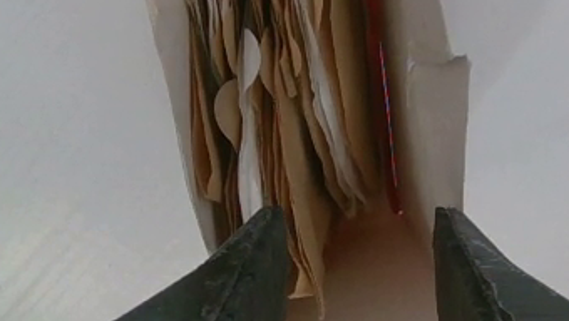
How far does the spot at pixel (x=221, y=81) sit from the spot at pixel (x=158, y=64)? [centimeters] approx 11.6 centimeters
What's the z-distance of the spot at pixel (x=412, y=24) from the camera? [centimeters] The spot at pixel (x=412, y=24) sits about 15.4 centimeters away.
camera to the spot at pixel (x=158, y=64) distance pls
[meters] 0.280 meters.
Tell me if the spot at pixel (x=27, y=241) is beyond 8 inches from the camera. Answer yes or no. yes
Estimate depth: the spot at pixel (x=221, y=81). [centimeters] 17.0 centimeters from the camera.
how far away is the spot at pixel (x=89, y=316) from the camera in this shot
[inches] 11.5 inches from the camera.
